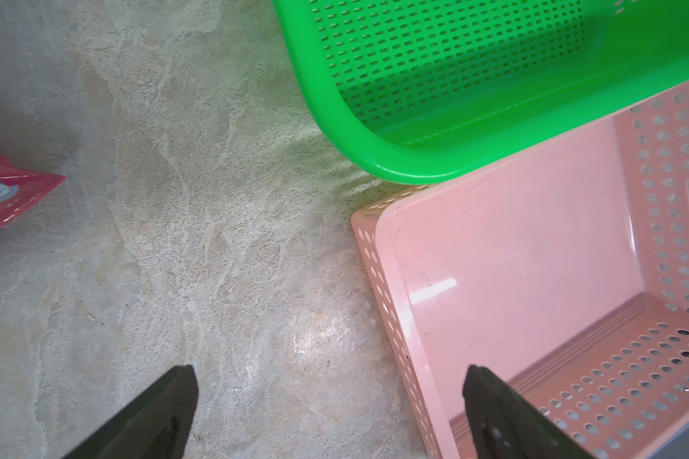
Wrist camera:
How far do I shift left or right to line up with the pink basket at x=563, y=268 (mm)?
right: 238 mm
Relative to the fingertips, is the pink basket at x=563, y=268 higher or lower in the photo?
higher
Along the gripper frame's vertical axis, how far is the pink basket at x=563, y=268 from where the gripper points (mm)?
down: 98 mm
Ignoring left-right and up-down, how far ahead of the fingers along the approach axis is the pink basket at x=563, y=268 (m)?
0.178 m
